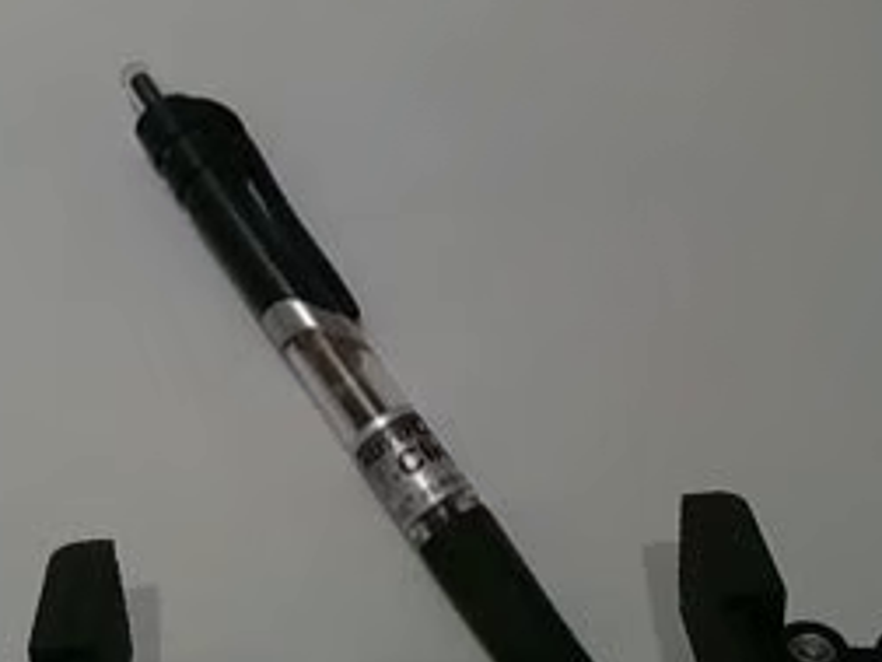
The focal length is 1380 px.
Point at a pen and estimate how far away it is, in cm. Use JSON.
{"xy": [348, 387], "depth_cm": 22.6}
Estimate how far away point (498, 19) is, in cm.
25.6
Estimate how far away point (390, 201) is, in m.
0.242
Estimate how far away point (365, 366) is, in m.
0.228
